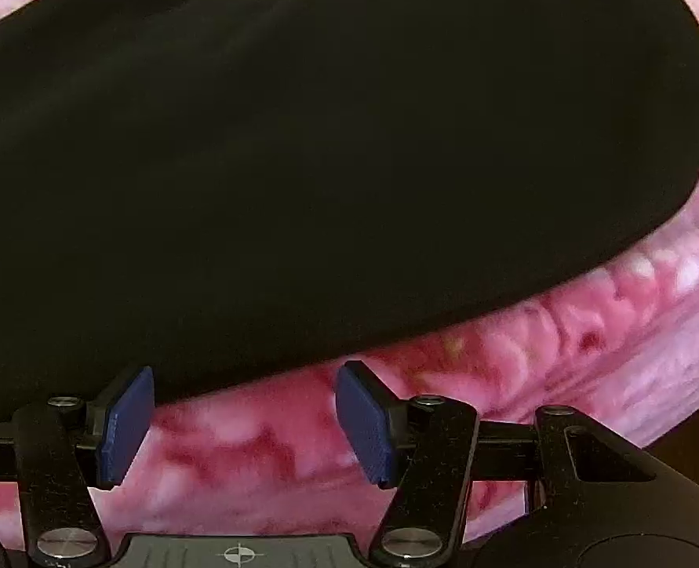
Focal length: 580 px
the spot at pixel (507, 203) further than 10cm from cam
Answer:
Yes
Give the depth of the black garment at (161, 160) relative to the camera. (in cm)
Answer:
20.0cm
How far does the camera sit from the spot at pixel (314, 301) in cm?
Answer:
18.3cm
Next: the spot at pixel (35, 480) or the spot at pixel (584, 137), which is closer to the camera?
Answer:
The spot at pixel (35, 480)
Does the spot at pixel (492, 78) appear deeper in the image than the spot at pixel (176, 124)?
Answer:
Yes
